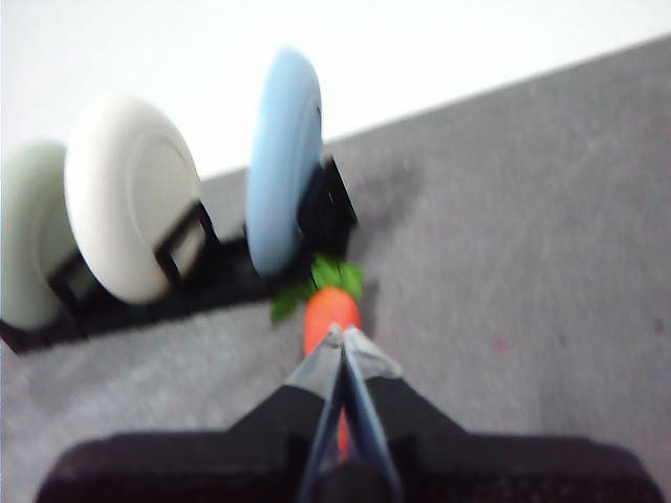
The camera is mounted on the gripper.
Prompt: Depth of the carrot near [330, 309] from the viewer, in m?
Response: 0.333 metres.

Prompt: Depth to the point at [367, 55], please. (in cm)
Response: 71.2 centimetres.

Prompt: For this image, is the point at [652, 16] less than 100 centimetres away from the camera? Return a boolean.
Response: True

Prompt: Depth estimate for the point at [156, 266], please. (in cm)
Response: 44.2 centimetres.

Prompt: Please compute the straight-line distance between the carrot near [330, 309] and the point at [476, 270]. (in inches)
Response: 4.9 inches.

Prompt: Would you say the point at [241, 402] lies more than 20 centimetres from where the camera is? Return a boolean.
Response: True

